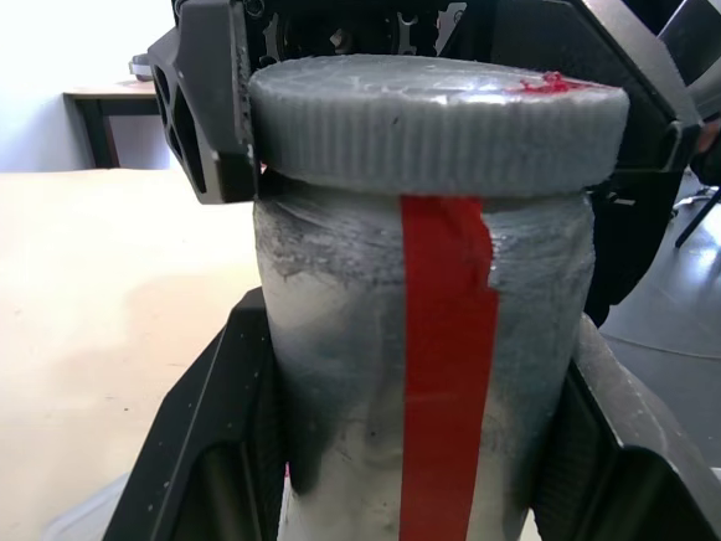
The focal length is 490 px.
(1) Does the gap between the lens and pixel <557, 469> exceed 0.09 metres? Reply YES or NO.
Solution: NO
